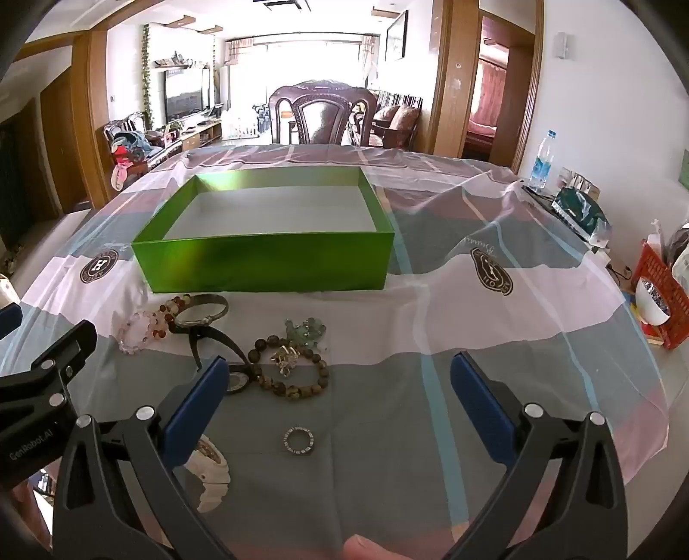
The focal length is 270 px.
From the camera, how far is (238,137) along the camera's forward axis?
4.12 m

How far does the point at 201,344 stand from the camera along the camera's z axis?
0.23 meters

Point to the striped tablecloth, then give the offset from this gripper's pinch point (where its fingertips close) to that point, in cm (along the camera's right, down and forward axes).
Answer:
[495, 345], offset (16.2, 3.2, 11.1)

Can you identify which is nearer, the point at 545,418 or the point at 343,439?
the point at 545,418

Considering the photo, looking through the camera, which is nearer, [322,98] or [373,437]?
[373,437]

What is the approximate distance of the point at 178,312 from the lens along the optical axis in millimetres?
232

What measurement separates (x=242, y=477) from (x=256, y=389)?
7.7 cm

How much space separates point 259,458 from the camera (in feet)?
0.51

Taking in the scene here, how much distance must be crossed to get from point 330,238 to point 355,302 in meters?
0.07

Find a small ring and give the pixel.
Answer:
[300, 440]

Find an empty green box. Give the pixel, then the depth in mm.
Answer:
(267,263), 253 mm

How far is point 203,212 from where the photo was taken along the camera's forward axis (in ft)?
1.30

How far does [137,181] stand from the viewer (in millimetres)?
581

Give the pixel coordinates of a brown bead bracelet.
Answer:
(297, 371)

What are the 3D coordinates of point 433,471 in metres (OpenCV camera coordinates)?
(0.069, 0.142, 0.151)

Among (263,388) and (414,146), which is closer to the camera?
(263,388)

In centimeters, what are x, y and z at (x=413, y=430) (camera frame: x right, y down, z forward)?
(5.6, 11.7, 17.7)

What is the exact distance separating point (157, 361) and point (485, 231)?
0.49 m

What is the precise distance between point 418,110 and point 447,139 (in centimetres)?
55.1

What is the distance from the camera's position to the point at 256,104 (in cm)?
449.3

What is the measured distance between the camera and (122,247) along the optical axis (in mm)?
336
